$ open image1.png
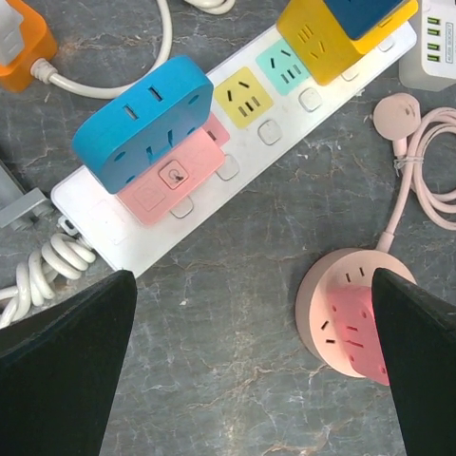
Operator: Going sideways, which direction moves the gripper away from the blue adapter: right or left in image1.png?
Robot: Right.
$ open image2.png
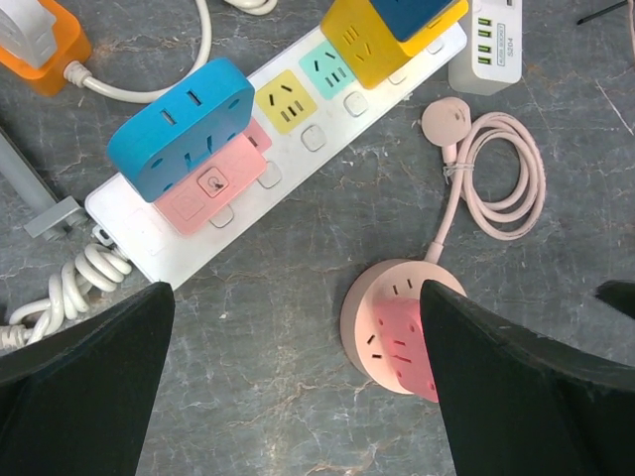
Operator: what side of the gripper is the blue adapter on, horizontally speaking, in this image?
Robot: Left.
